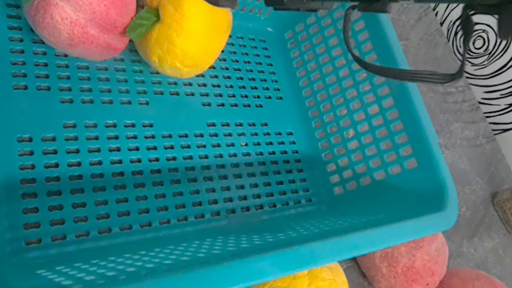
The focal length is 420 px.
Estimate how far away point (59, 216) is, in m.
0.27
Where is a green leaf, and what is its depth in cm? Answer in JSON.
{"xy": [144, 20], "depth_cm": 30.0}
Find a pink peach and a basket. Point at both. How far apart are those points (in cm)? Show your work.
Pink peach: pixel (405, 269), depth ~ 35.1 cm
Basket: pixel (124, 191), depth ~ 29.8 cm
Offset in the image plane ~ 23.8 cm
Depth offset = 35.1 - 29.8 = 5.3 cm
Distance = sqrt(offset in the image plane**2 + depth offset**2) = sqrt(23.8**2 + 5.3**2) = 24.4 cm
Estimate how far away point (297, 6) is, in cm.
23.5
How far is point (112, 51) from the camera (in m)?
0.30
